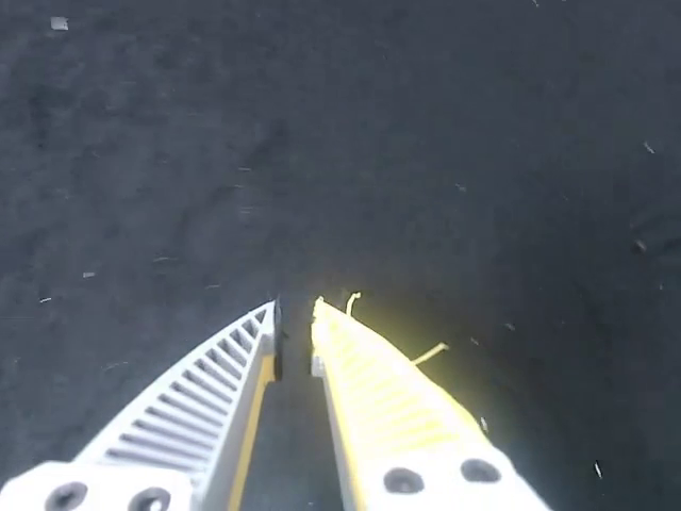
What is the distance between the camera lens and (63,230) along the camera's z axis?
0.19 metres

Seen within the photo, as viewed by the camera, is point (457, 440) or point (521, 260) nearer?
point (457, 440)

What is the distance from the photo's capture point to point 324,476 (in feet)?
0.53

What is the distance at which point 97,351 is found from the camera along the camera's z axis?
17.4 centimetres

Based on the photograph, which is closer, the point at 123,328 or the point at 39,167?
the point at 123,328

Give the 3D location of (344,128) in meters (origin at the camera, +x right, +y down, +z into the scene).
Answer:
(0.007, -0.051, 0.207)

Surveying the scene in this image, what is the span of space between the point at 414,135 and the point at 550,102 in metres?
0.06

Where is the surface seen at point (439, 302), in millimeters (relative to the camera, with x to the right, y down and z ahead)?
(42, 20, 180)

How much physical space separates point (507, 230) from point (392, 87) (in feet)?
0.26

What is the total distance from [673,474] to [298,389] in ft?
0.42

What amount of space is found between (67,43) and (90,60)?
0.02 metres

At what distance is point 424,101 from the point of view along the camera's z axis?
212mm

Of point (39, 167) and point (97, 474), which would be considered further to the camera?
point (39, 167)

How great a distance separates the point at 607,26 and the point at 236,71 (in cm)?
17.4

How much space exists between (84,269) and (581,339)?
0.19 metres

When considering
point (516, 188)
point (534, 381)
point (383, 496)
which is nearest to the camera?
point (383, 496)

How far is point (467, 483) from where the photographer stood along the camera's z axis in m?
0.07

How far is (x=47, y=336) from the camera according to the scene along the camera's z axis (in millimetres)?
176

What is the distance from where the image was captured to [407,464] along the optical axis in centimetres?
7.6

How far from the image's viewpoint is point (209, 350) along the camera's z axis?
0.11 m

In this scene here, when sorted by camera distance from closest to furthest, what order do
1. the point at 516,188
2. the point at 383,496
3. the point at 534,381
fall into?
the point at 383,496, the point at 534,381, the point at 516,188

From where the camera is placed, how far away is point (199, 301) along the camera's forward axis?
0.18 metres

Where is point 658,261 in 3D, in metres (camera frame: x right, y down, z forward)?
(0.127, 0.005, 0.186)
